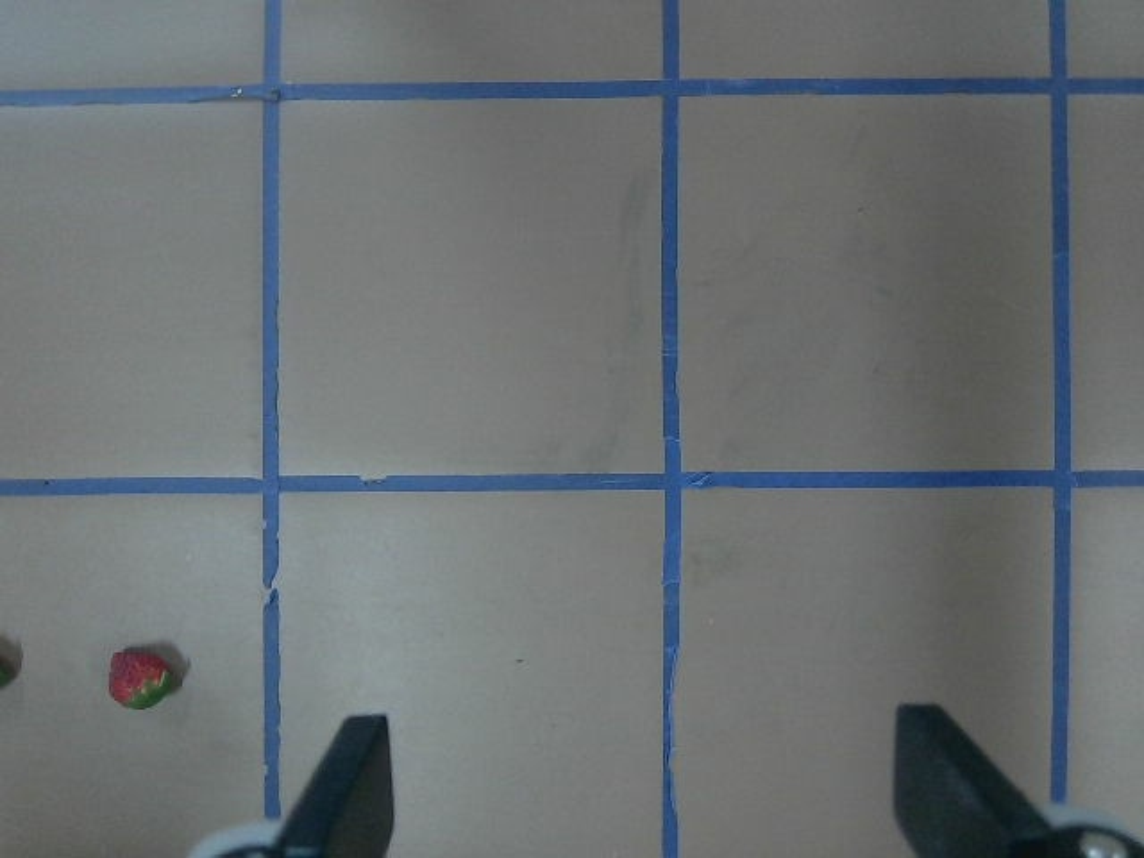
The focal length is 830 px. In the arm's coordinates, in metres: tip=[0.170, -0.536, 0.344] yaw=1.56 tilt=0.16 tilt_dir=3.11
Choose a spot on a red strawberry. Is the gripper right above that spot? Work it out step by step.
Red strawberry: at (140, 680)
Where the gripper would land: (600, 557)
Error right in the image: about -0.270 m
Error up in the image: about -0.065 m
Image right, in the arm's axes = (cos(yaw), sin(yaw)) = (cos(1.56), sin(1.56)) = (0.011, 1.000)
Image up, in the arm's axes = (-sin(yaw), cos(yaw)) = (-1.000, 0.011)
Move = error right * image right + error up * image up = -0.270 * (0.011, 1.000) + (-0.065) * (-1.000, 0.011) = (0.062, -0.271) m
Goal = tip + move = (0.170, -0.536) + (0.062, -0.271) = (0.232, -0.807) m
Distance to move = sqrt(0.062^2 + (-0.271)^2) = 0.278 m
Lined up (within 0.02 m)? 0.278 >= 0.02, so no
